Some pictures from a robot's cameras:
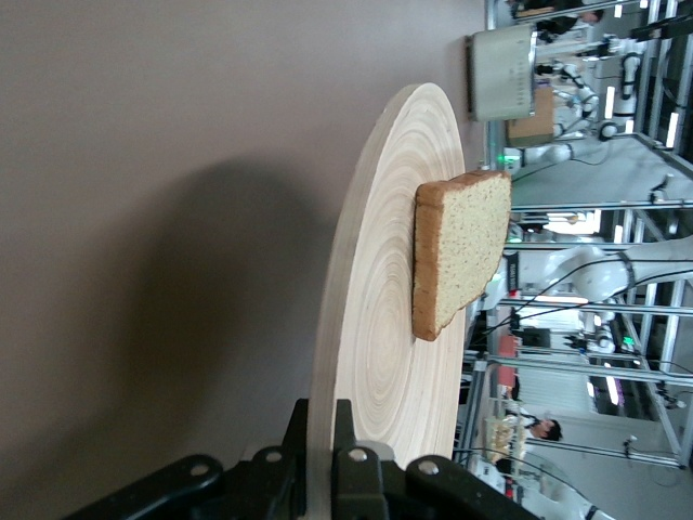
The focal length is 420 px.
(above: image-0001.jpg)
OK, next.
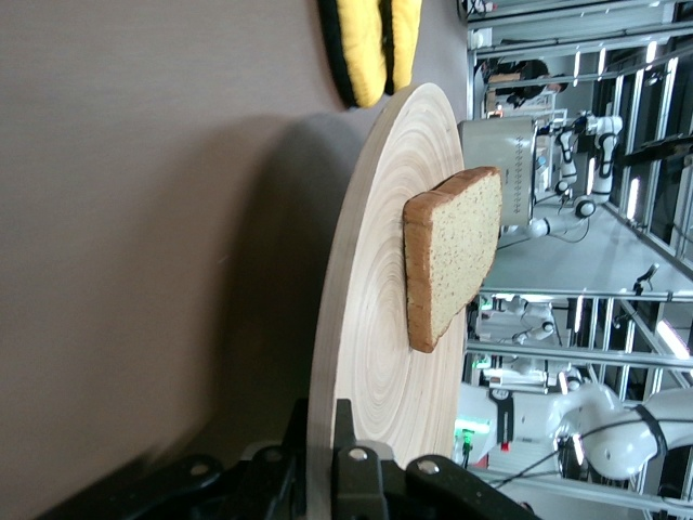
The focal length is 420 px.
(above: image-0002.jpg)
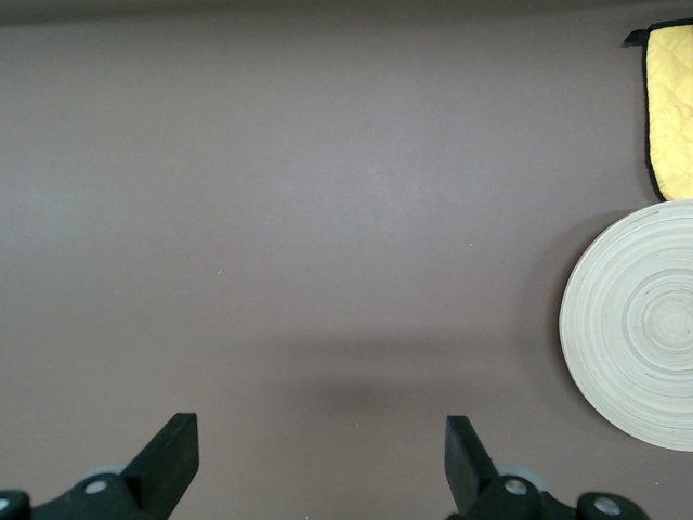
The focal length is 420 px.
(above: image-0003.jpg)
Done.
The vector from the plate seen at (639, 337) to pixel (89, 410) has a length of 0.750 meters.
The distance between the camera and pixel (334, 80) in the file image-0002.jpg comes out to 0.247 meters.
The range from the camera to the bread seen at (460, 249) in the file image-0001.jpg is 0.270 meters.
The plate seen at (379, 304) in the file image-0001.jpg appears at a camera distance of 0.211 meters.
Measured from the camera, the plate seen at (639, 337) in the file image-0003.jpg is 0.516 meters away.
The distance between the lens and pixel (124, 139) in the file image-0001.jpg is 0.191 meters.
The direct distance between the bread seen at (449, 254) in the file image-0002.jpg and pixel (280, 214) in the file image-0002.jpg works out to 0.111 meters.
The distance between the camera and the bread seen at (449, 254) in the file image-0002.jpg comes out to 0.250 meters.
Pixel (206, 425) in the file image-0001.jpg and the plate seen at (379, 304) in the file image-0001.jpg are 0.126 meters apart.
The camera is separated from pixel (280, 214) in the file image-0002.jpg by 0.188 meters.
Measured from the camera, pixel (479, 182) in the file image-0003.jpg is 0.540 meters away.
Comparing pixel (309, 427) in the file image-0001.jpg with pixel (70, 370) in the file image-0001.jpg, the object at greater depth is pixel (70, 370) in the file image-0001.jpg.
